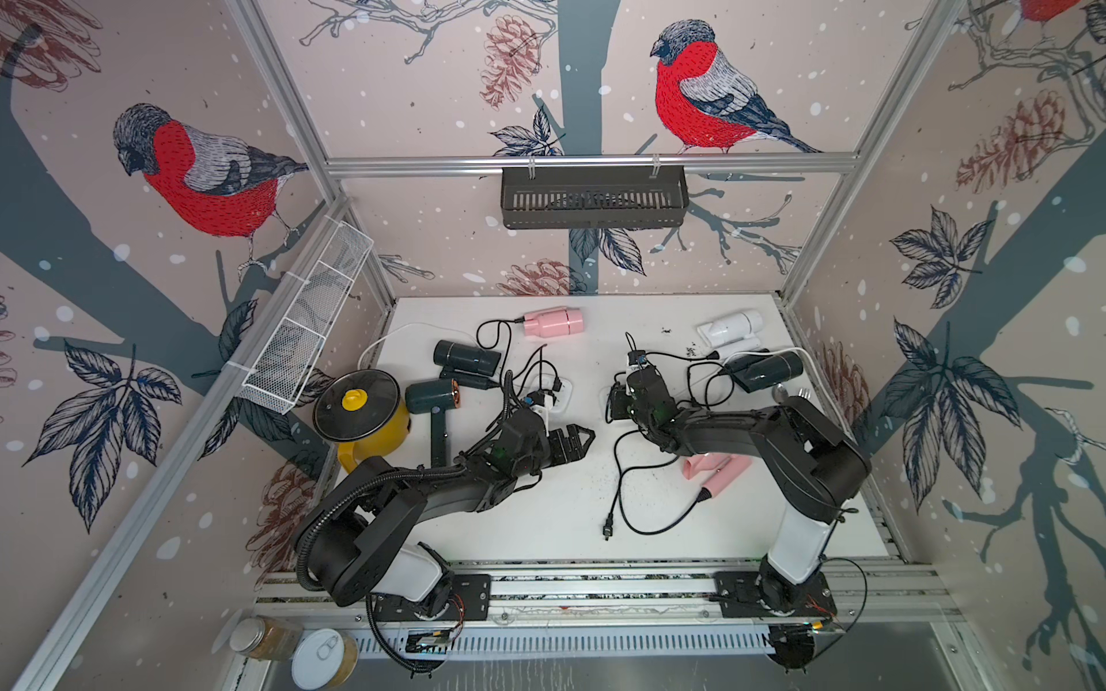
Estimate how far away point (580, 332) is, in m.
1.12
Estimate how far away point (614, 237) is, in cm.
113.5
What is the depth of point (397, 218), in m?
1.08
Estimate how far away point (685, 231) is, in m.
1.12
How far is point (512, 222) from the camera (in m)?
0.93
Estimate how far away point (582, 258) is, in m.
1.19
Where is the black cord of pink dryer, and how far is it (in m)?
(518, 321), 1.144 m
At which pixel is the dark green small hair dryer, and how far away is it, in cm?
(472, 368), 103.6 cm
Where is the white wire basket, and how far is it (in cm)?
(277, 378), 73.4 cm
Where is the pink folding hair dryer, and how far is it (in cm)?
(555, 321), 109.8 cm
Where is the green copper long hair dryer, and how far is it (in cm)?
(435, 397), 94.4 cm
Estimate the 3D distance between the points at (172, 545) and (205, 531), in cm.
5.3
